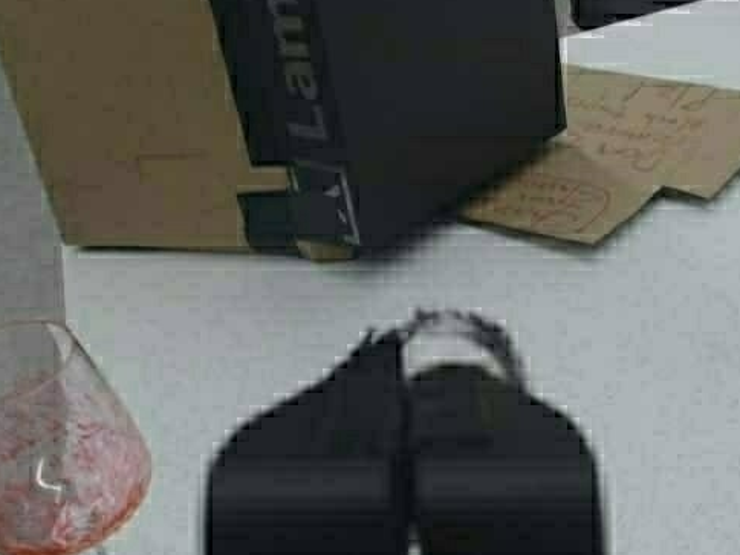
Query: The black box at x=376, y=77 to pixel x=191, y=32, how far? (Unit: cm) No need to be exact.
Result: 15 centimeters
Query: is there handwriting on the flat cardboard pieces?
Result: Yes, in reddish ink.
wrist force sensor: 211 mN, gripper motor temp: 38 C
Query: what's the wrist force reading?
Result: The wrist force sensor reads 211 mN.
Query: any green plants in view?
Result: No, none in view.
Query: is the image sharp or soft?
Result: It's soft and a bit blurry, with visible compression artifacts.
